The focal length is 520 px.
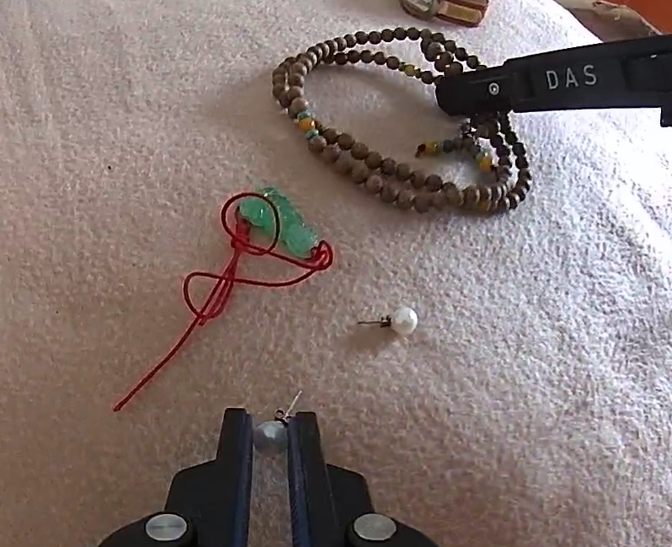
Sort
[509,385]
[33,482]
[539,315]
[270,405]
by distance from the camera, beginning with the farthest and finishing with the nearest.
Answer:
[539,315] → [509,385] → [270,405] → [33,482]

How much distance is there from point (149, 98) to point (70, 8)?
97 millimetres

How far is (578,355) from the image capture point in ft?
0.584

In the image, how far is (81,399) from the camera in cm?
12.4

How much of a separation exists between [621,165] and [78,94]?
27.7cm

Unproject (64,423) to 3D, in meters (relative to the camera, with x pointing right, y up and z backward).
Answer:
(-0.071, -0.040, -0.119)

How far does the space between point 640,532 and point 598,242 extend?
0.126m

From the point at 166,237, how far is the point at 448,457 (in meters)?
0.110

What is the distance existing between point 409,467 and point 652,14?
1678mm

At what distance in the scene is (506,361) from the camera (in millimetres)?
167

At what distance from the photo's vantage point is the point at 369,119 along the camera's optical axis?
21.5 centimetres

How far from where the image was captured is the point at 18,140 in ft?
0.545

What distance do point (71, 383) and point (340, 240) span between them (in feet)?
0.320

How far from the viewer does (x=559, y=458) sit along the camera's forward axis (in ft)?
0.506

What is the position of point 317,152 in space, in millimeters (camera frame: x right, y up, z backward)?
(-6, 46, -194)

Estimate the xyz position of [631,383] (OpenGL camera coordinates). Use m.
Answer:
(0.120, -0.042, -0.182)

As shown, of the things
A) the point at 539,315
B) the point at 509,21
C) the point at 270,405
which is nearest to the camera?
the point at 270,405

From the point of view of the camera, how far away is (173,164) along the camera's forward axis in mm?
176

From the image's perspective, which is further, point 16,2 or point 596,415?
point 16,2

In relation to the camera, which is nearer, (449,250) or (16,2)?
(449,250)

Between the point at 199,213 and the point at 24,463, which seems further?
the point at 199,213

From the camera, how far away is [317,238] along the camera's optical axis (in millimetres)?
173

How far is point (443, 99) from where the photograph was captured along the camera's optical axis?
0.223 meters
